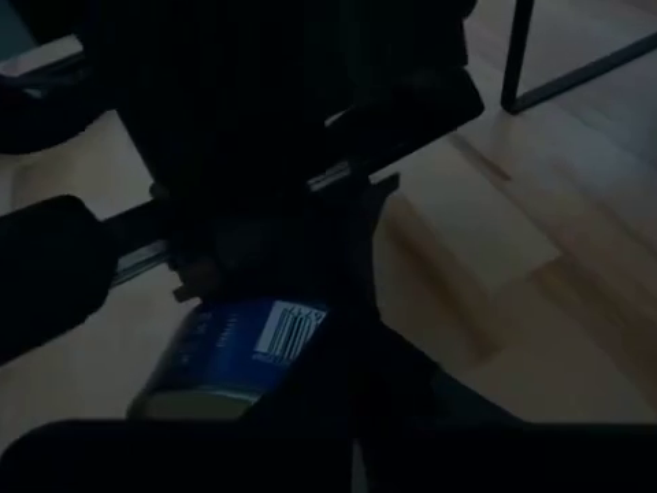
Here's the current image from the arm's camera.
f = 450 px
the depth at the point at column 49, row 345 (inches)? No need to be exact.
That's 9 inches.
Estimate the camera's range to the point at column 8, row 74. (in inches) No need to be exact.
17 inches.
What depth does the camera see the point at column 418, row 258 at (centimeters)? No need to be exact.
Somewhere near 22 centimeters.
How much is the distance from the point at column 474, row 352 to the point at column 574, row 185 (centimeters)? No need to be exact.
It's about 11 centimeters.
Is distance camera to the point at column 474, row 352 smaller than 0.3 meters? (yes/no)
Yes
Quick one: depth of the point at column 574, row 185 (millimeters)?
Its depth is about 236 millimeters.
